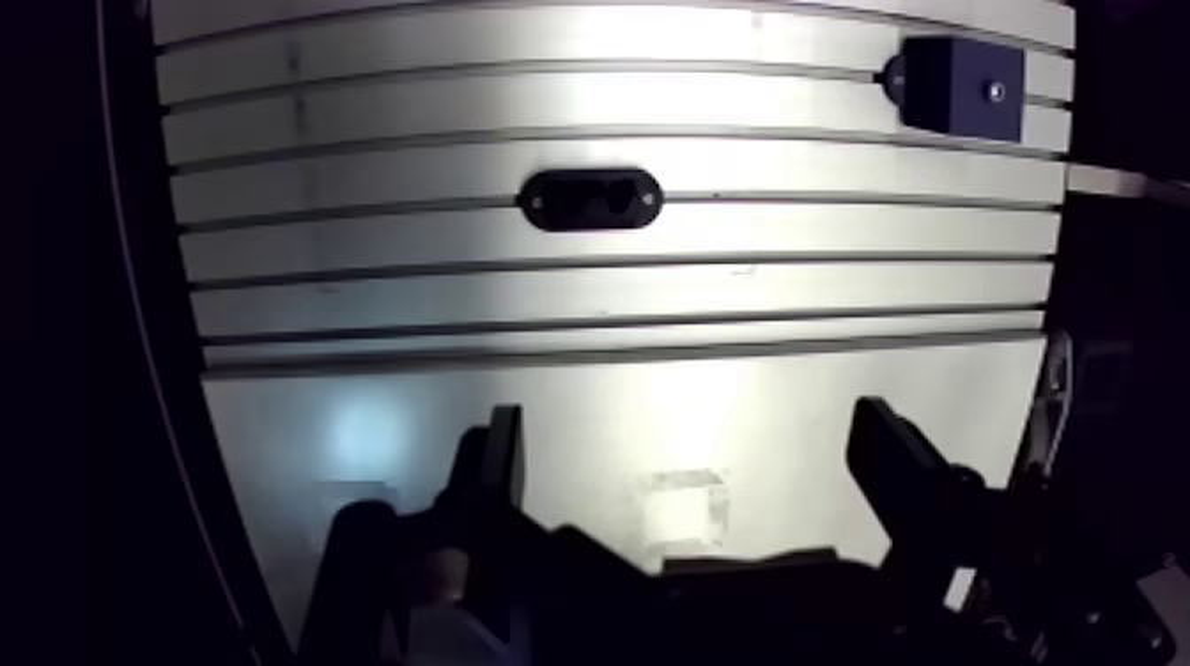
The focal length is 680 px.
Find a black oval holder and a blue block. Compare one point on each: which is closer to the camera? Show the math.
Black oval holder: pixel (594, 201), depth ≈ 47.9 cm
Blue block: pixel (965, 84), depth ≈ 40.7 cm
Depths: 40.7 < 47.9
Closer: blue block
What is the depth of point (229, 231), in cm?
49.2
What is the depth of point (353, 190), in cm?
48.8
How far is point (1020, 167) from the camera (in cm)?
50.2
